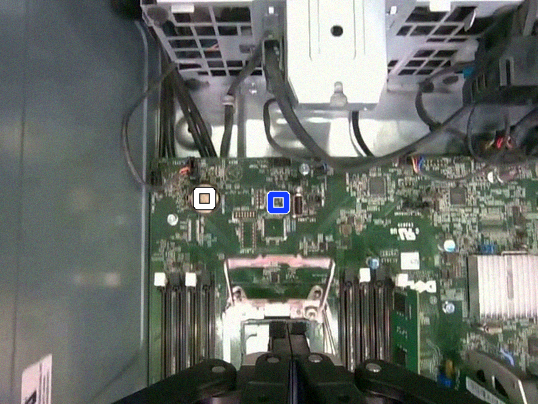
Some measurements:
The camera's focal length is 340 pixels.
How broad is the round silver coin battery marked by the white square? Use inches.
Probably around 0.8in.
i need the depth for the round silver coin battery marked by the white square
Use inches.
The round silver coin battery marked by the white square sits about 9.2in away.
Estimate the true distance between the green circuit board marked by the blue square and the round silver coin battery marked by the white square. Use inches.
That's roughly 2.1in.
